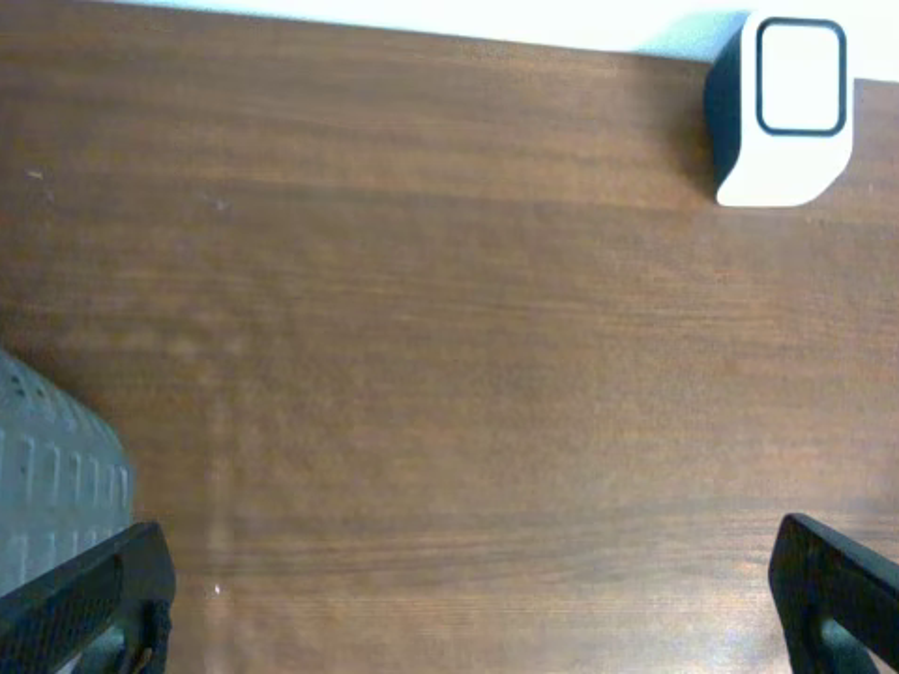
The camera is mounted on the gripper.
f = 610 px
<question>sideways move needed to align with the grey basket seen at 0,465? In millimeters, please.</question>
<answer>Something like 159 mm to the left.</answer>
<question>Is the gripper going to be short of the grey basket seen at 0,465 even after moving 200 mm in the direction it points?</question>
<answer>nope</answer>
